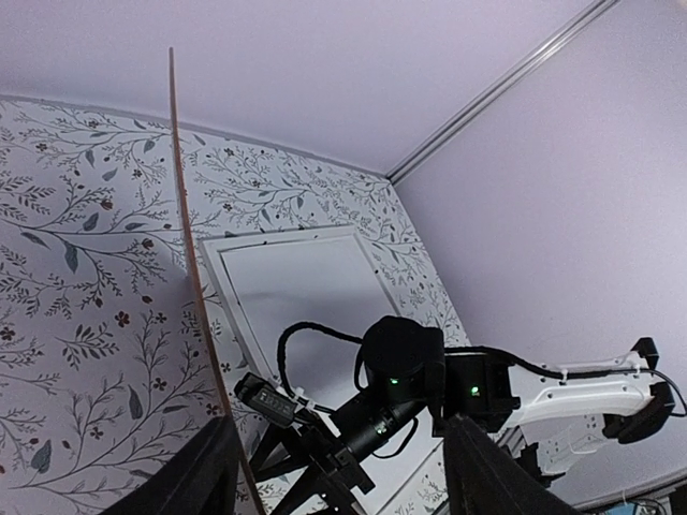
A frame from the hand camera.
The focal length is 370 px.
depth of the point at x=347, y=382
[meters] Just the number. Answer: 0.500
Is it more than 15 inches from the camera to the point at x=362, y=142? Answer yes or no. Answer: Yes
